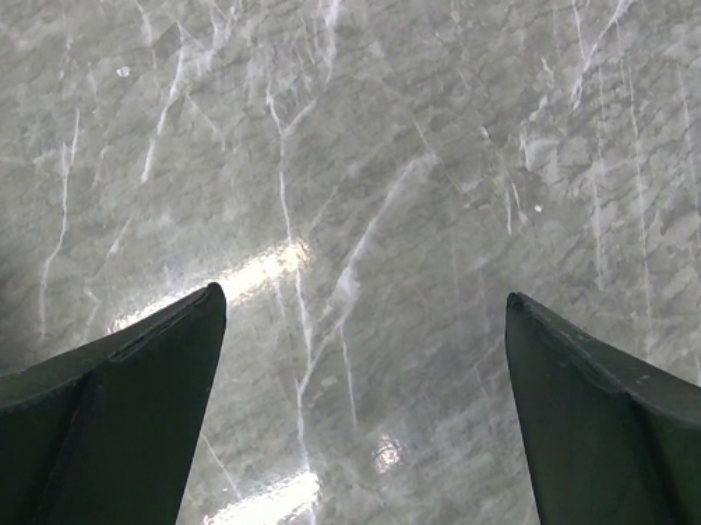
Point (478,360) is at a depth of 31 cm.
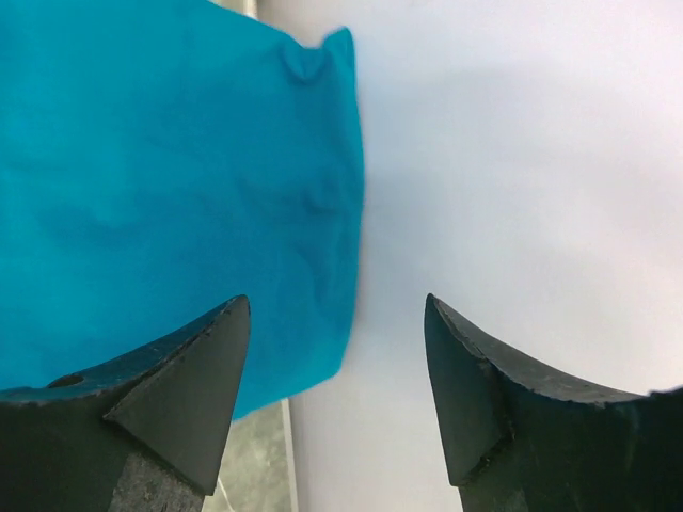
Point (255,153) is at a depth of 24 cm.
